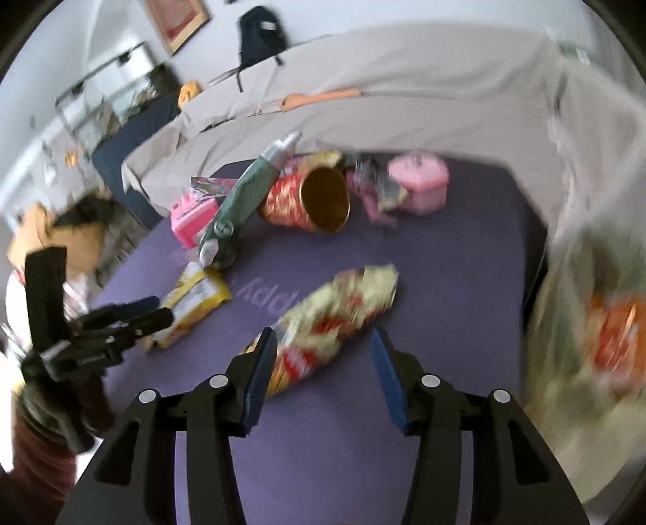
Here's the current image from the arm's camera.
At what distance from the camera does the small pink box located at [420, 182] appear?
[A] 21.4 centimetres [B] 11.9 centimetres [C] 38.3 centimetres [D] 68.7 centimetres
A
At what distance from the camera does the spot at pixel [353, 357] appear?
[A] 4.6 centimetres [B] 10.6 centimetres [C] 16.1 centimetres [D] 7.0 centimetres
C
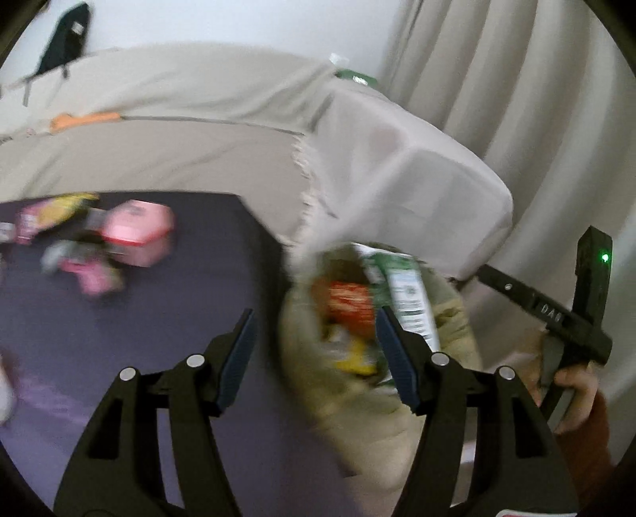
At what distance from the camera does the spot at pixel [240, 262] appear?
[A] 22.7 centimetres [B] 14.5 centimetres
A
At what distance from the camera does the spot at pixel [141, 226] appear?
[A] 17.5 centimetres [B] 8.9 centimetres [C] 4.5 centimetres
A
